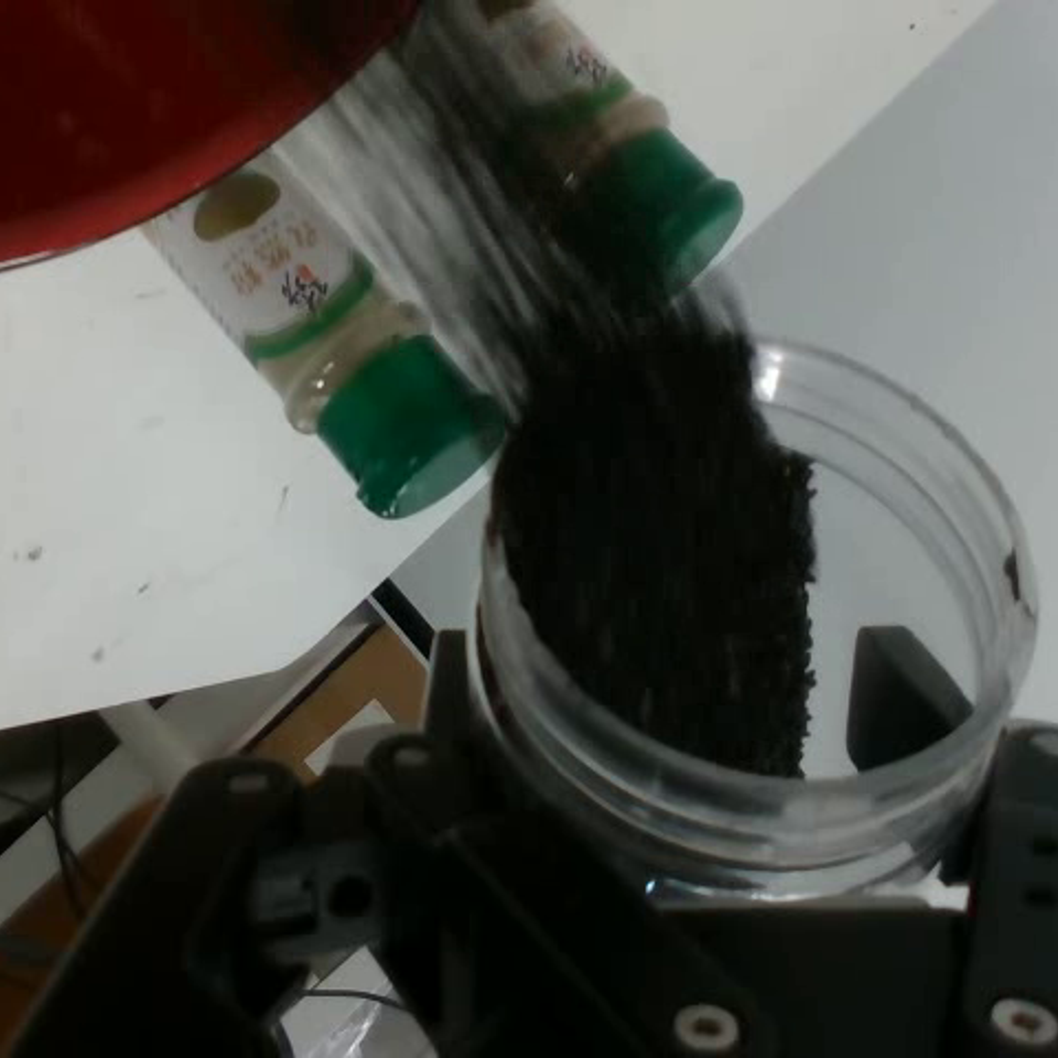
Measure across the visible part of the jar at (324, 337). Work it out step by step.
Actual span ≈ 3.2 cm
Edges: (269, 382), (386, 288)
Span in the image = √((386 - 269)² + (382 - 288)²) = 150 px
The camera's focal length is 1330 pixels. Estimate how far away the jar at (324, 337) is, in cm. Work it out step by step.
Depth = focal length × actual span / span in the image = 1330 × 3.2 / 150 = 28.4 cm
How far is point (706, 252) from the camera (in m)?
0.292
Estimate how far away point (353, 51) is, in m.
0.218
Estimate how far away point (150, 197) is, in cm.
21.1
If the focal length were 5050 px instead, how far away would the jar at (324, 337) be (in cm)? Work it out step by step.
Depth = focal length × actual span / span in the image = 5050 × 3.2 / 150 = 107.7 cm
